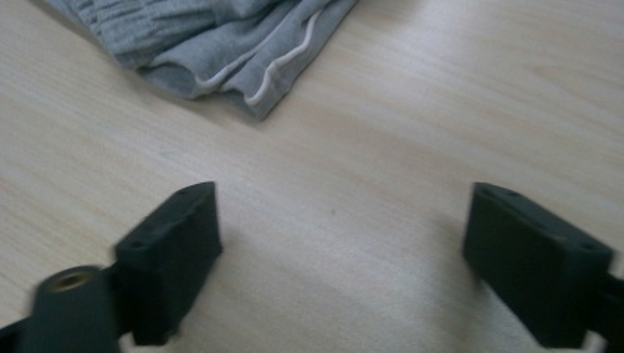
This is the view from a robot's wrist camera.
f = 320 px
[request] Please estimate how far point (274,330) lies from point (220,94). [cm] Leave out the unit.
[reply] 9.5
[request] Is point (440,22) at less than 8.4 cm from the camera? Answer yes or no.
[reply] no
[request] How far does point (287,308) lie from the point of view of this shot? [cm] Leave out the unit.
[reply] 9.6
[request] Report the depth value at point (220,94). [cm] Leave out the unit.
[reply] 13.6
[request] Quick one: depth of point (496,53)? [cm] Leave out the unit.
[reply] 14.8
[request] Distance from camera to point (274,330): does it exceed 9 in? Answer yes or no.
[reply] no
